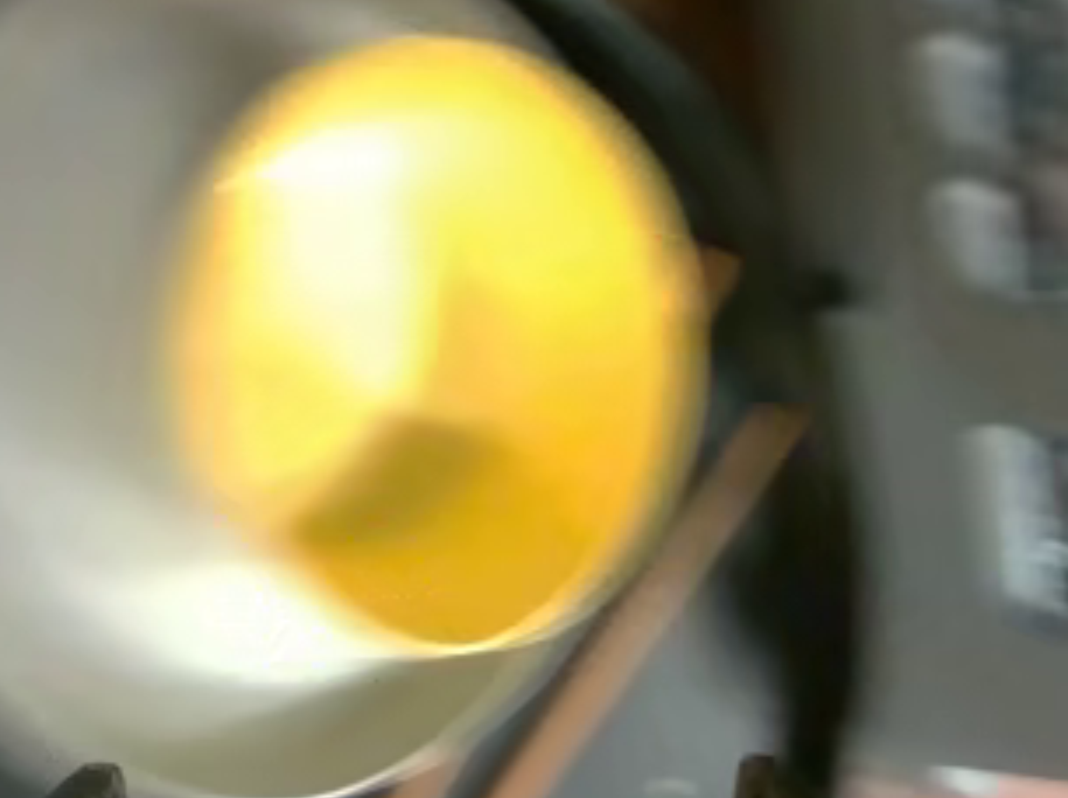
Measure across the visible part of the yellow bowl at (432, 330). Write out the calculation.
Actual span ≈ 12.3 cm
Opposite edges: (225, 144), (654, 516)
Apparent span = sqrt((654 - 225)^2 + (516 - 144)^2) = 568 px
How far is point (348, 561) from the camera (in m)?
0.252
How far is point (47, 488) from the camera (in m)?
0.226
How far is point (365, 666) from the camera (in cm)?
27.0
